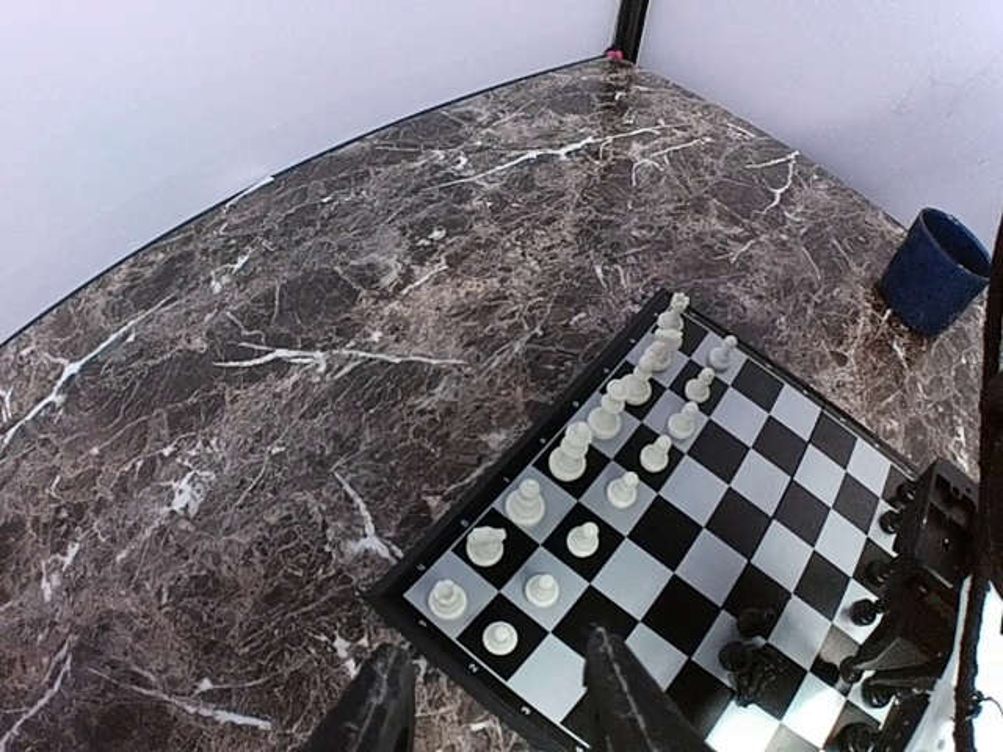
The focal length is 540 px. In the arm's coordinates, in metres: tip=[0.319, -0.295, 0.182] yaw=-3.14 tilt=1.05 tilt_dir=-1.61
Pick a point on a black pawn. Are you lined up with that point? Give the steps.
Black pawn: pixel (757, 622)
Going straight down, the gripper lands at: (477, 696)
Gap right in the image ≈ 0.142 m
Gap up in the image ≈ 0.024 m
Image right, in the arm's axes = (cos(yaw), sin(yaw)) = (cos(-3.14), sin(-3.14)) = (-1.000, -0.002)
Image up, in the arm's axes = (-sin(yaw), cos(yaw)) = (0.002, -1.000)
Move = gap right × image right + gap up × image up = 0.142 × (-1.000, -0.002) + 0.024 × (0.002, -1.000) = (-0.142, -0.024) m
Target = tip + move = (0.319, -0.295) + (-0.142, -0.024) = (0.177, -0.319) m
Distance to move = √((-0.142)² + (-0.024)²) = 0.144 m
Lined up (within 0.02 m)? 0.144 ≥ 0.02, so no
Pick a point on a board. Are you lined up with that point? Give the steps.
Board: pixel (760, 513)
Going straight down, the gripper lands at: (477, 696)
Gap right in the image ≈ 0.158 m
Gap up in the image ≈ 0.087 m
Image right, in the arm's axes = (cos(yaw), sin(yaw)) = (cos(-3.14), sin(-3.14)) = (-1.000, -0.002)
Image up, in the arm's axes = (-sin(yaw), cos(yaw)) = (0.002, -1.000)
Move = gap right × image right + gap up × image up = 0.158 × (-1.000, -0.002) + 0.087 × (0.002, -1.000) = (-0.158, -0.087) m
Target = tip + move = (0.319, -0.295) + (-0.158, -0.087) = (0.161, -0.382) m
Distance to move = √((-0.158)² + (-0.087)²) = 0.180 m
Lined up (within 0.02 m)? 0.180 ≥ 0.02, so no
